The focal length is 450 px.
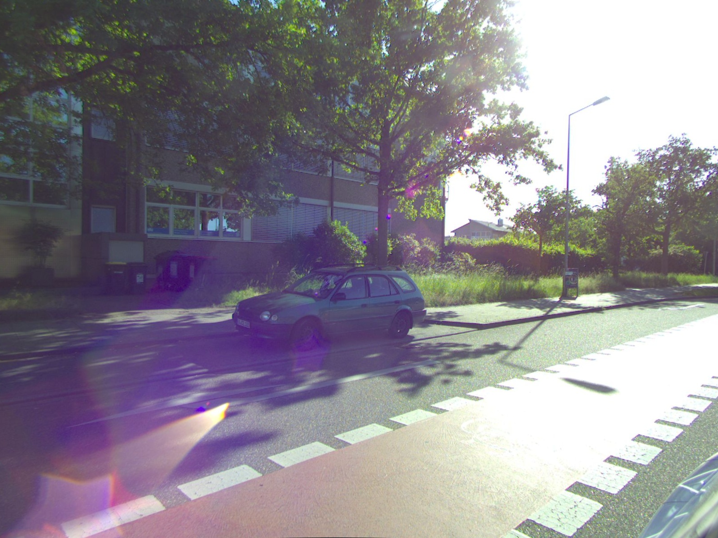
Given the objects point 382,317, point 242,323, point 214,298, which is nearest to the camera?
point 242,323

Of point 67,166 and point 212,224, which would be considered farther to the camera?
point 212,224

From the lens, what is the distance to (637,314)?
14.6 m

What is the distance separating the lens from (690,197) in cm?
3697

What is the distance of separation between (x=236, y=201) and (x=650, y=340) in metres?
9.29

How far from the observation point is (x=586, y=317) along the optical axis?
1345 cm

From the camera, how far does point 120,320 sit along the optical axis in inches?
356

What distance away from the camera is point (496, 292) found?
17695 millimetres

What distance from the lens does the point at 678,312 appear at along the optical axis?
49.2ft

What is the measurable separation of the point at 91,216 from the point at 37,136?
13.4 metres

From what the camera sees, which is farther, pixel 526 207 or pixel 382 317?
pixel 526 207

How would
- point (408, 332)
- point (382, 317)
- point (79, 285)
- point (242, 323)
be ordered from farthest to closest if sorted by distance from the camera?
point (79, 285), point (408, 332), point (382, 317), point (242, 323)

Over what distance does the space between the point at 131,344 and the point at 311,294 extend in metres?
3.20

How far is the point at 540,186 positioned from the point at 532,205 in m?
1.04

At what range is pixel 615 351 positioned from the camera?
8188 mm

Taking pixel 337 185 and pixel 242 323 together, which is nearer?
pixel 242 323

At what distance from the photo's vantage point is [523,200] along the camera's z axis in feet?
81.9

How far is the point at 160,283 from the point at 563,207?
20.2m

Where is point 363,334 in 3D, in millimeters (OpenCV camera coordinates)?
(92, 1320, 9438)

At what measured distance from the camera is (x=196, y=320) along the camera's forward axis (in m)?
9.62

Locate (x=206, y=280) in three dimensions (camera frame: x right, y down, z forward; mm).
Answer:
(-4700, 334, 13491)

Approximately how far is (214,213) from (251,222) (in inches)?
160

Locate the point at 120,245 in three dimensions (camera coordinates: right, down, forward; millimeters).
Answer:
(-8057, -745, 14661)
